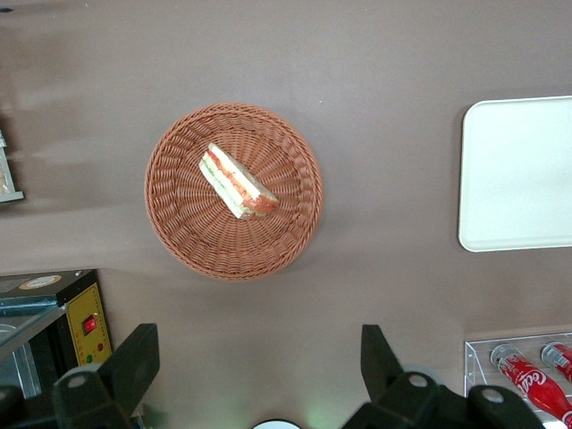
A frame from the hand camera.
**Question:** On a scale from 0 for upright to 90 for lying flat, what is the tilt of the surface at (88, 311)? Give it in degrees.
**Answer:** approximately 1°

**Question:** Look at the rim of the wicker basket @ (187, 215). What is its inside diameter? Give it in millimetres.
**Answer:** approximately 276 mm

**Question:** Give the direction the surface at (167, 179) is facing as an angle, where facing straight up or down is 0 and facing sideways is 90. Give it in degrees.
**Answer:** approximately 54°

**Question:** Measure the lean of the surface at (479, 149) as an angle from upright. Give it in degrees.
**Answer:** approximately 89°

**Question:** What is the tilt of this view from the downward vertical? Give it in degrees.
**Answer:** approximately 11°

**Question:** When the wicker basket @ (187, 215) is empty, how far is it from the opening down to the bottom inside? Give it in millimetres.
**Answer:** approximately 44 mm

